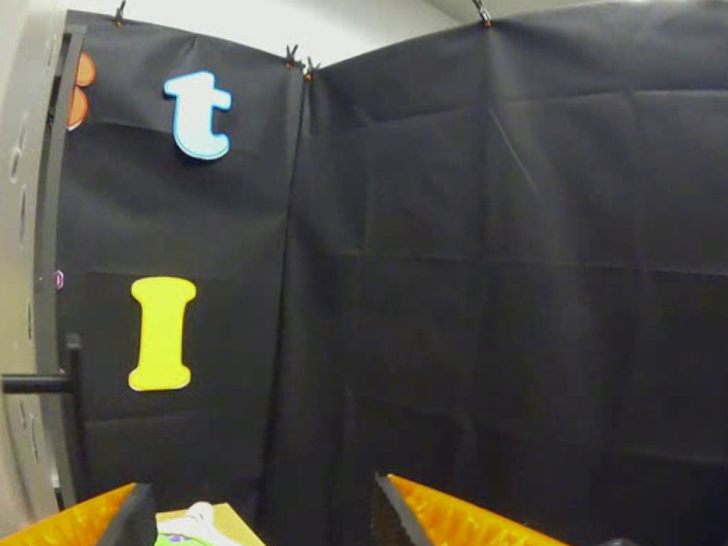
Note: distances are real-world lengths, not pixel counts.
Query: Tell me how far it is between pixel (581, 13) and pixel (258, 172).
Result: 99.0 cm
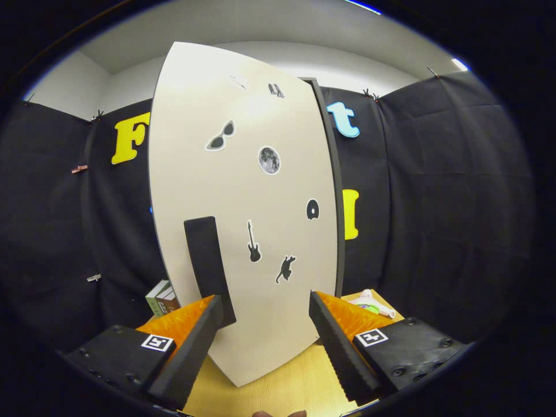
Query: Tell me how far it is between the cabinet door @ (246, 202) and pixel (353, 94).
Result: 134.9 cm
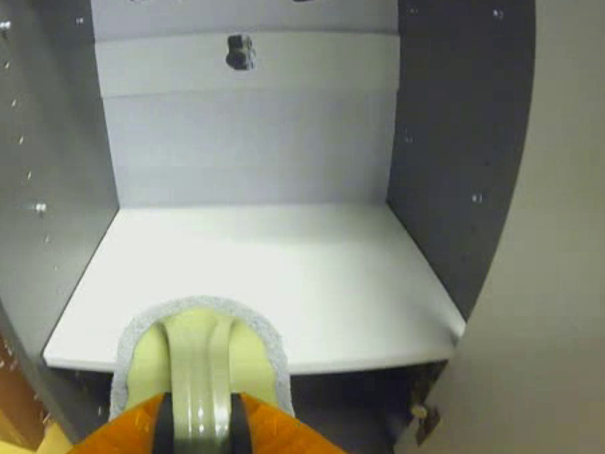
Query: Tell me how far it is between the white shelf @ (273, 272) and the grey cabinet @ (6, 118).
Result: 27.7 cm
